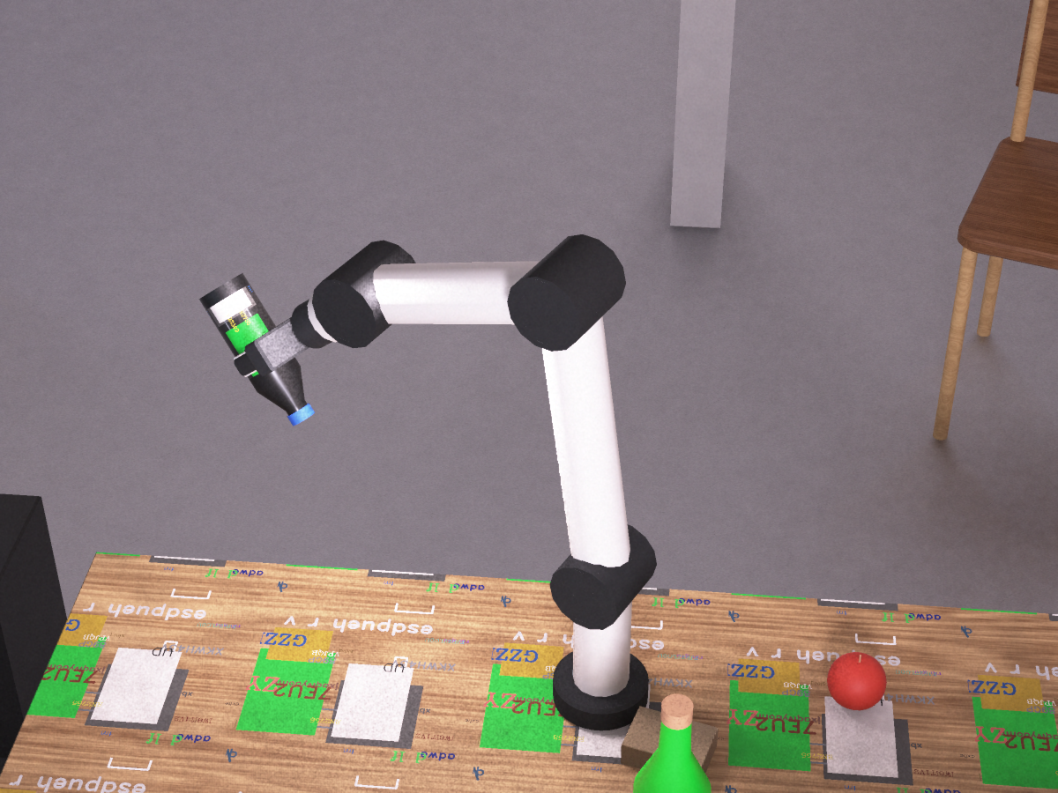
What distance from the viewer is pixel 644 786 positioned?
1.79 metres

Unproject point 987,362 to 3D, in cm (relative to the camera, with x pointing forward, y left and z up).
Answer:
(378.4, -93.6, 6.9)

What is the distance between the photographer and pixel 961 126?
4586 millimetres

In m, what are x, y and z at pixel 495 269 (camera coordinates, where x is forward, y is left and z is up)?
(1.879, 0.034, 0.129)

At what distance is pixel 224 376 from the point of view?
3.76m

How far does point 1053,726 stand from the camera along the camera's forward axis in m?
2.12

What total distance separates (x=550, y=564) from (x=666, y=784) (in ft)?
5.02

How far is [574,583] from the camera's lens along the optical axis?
200.9 cm

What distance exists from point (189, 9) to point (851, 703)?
3.60 meters

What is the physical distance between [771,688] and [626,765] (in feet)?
0.69

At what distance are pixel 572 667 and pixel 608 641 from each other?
4.20 inches

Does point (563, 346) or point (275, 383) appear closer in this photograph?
point (563, 346)

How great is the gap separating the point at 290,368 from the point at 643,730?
1.894ft

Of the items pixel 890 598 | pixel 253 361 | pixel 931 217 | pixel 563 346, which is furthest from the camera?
pixel 931 217

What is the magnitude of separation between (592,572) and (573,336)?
0.30 metres

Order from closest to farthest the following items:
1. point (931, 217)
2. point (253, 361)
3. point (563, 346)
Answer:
point (563, 346)
point (253, 361)
point (931, 217)

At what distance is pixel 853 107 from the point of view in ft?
15.32

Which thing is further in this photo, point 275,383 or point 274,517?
point 274,517

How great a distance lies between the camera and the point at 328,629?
225.5 cm

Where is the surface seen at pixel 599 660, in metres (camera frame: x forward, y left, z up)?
(2.081, -0.079, -0.297)

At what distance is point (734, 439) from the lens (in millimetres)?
3584

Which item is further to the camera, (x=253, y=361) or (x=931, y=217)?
(x=931, y=217)

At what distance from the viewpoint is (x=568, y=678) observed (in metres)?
2.14
